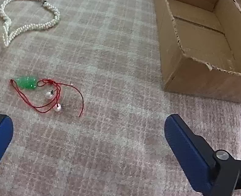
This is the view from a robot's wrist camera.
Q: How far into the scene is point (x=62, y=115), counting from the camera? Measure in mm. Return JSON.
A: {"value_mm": 191}
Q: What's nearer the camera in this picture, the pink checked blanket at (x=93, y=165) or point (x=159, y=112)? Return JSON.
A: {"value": "pink checked blanket at (x=93, y=165)"}
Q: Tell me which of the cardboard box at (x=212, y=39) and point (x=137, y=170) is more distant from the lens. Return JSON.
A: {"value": "cardboard box at (x=212, y=39)"}
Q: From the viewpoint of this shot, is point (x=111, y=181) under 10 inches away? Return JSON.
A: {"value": true}
